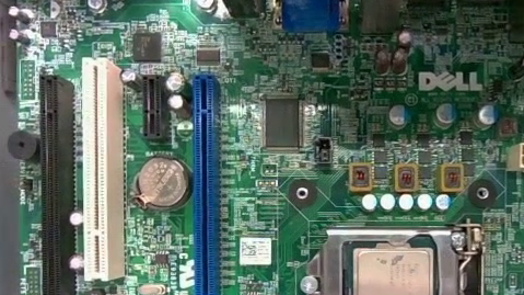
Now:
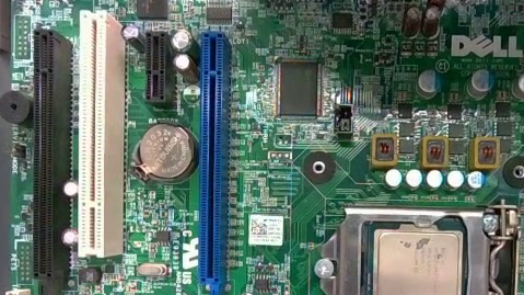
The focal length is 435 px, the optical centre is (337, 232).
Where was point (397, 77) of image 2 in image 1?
[371, 110]
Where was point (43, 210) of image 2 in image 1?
[50, 238]
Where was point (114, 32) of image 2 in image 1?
[113, 76]
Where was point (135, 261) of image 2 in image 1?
[135, 282]
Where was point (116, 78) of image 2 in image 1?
[116, 116]
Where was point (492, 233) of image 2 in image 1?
[460, 248]
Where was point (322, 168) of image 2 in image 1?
[305, 193]
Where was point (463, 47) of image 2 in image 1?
[429, 82]
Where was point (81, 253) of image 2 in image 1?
[87, 277]
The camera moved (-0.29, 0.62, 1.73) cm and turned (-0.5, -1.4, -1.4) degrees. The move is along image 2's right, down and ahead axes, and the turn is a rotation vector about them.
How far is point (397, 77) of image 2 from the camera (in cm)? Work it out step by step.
In image 1: (371, 110)
Lens distortion: small
Without the rotation = (371, 110) rotated by (0.5, 1.4, 1.4) degrees = (385, 107)
Disparity in y = 107 - 77 = 30 px
Pixels from centre = 107 - 232 = -125 px
Depth = (focal length * move down - pixels from centre * move ahead) / disparity = (435 * 0.62 - (-125) * 1.73) / 30 = (269.7 - (-216.25)) / 30 = 485.95 / 30 = 16.2 cm
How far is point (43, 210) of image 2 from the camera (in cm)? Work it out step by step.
In image 1: (50, 238)
Lens distortion: small
Without the rotation = (50, 238) rotated by (0.5, 1.4, 1.4) degrees = (65, 227)
Disparity in x = 65 - 43 = 22 px
Pixels from centre = 65 - 337 = -272 px
Depth = (focal length * move right - pixels from centre * move ahead) / disparity = (435 * (-0.29) - (-272) * 1.73) / 22 = (-126.15 - (-470.56)) / 22 = 344.41 / 22 = 15.7 cm
